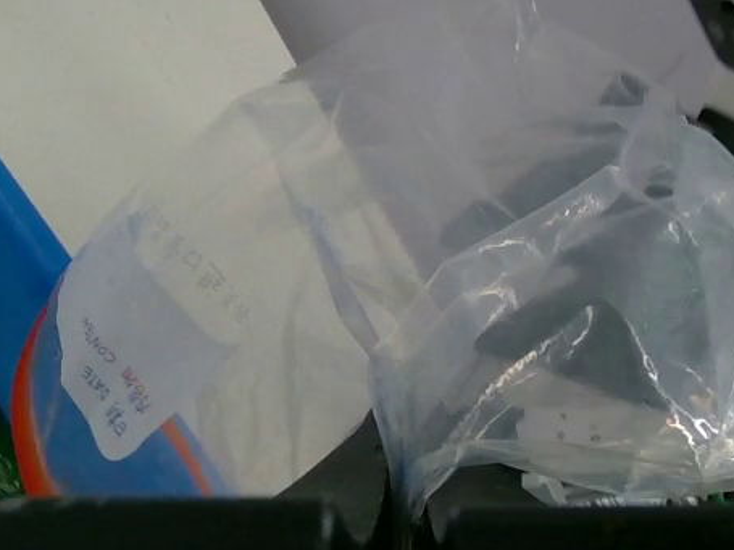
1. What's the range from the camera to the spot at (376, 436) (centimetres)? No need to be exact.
It's roughly 10 cm from the lens.
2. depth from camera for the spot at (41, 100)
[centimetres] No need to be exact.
50 cm from the camera.
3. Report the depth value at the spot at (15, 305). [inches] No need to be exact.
13 in or so.
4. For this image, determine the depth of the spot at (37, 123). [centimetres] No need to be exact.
About 49 cm.
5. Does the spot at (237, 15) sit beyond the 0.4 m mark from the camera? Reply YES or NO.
YES.
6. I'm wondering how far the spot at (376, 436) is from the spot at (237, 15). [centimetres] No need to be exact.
I'd say 74 cm.
